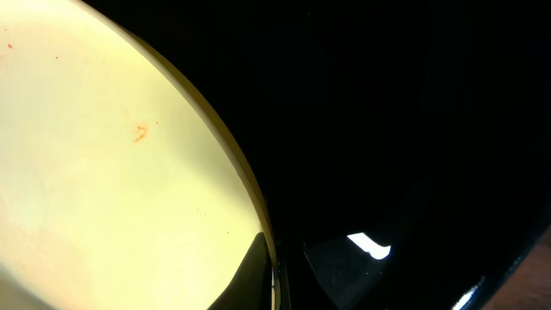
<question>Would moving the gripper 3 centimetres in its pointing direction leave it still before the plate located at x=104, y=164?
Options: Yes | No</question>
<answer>No</answer>
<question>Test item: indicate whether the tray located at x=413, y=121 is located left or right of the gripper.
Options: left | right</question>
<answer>right</answer>
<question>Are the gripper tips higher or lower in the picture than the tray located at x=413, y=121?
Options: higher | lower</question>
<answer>lower</answer>
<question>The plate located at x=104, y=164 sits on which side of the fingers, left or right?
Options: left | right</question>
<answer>left</answer>
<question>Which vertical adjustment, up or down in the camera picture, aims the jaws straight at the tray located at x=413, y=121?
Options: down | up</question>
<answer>up</answer>
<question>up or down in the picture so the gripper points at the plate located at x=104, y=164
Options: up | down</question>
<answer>up</answer>
